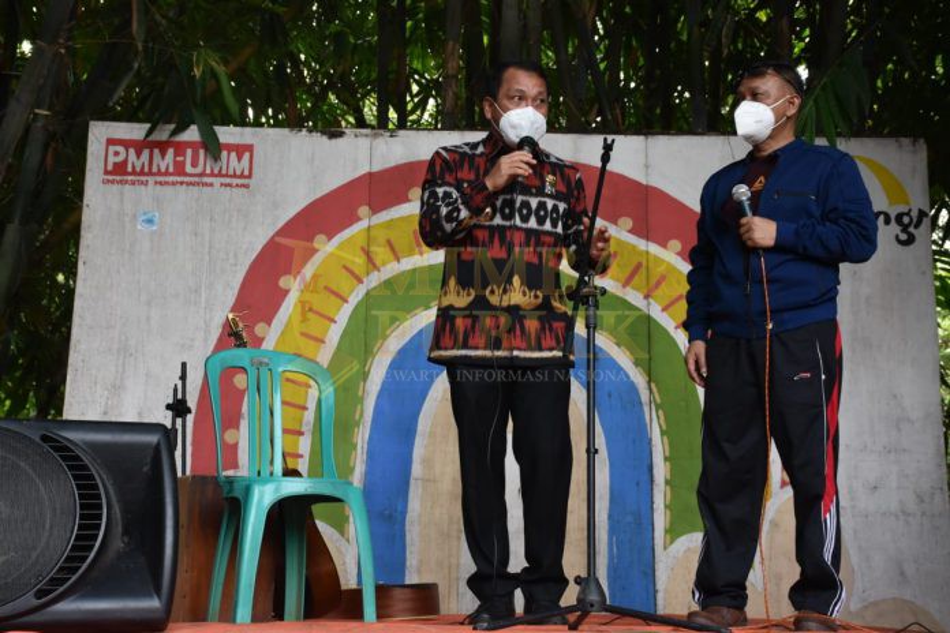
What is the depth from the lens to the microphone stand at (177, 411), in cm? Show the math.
Edge pixels: (178, 375), (187, 473)
Real size parallel to the image plane ≈ 28.7 cm
Size in pixels = sqrt((187 - 178)^2 + (473 - 375)^2) = 98 px
Focal length ≈ 1220 px
Distance = focal length * real size / size in pixels = 1220 * 28.7 / 98 = 357.3 cm
